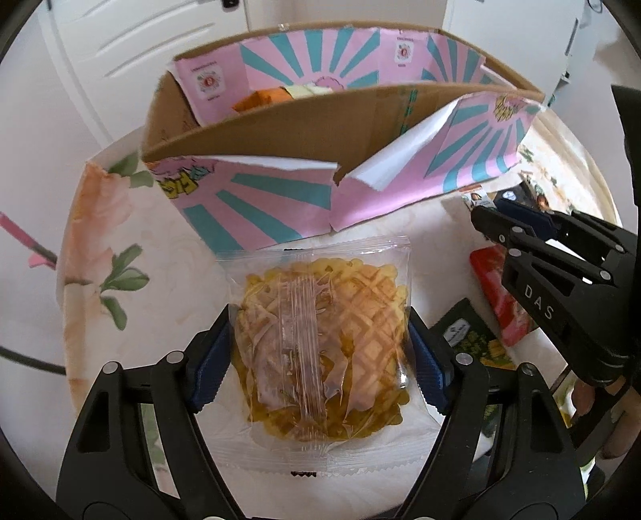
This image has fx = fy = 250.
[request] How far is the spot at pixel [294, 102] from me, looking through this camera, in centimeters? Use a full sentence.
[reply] Seen from the camera, the spot at pixel [294, 102] lies at a depth of 8.5 cm.
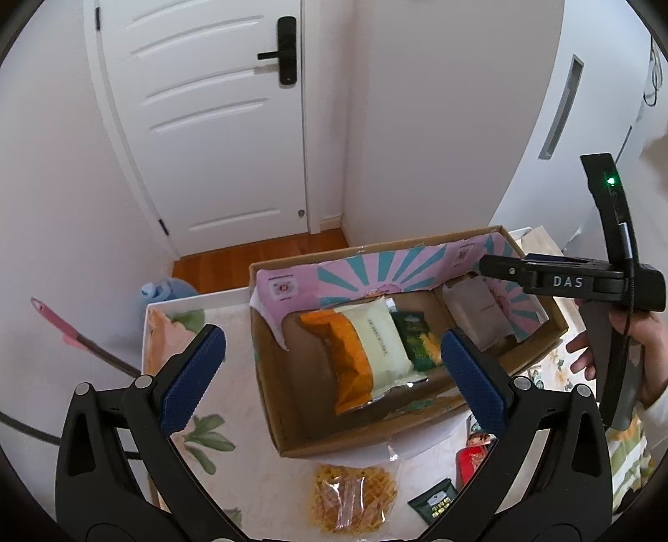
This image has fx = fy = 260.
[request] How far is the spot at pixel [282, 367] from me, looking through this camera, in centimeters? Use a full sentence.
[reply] Seen from the camera, the spot at pixel [282, 367] lies at a depth of 23.4 cm.
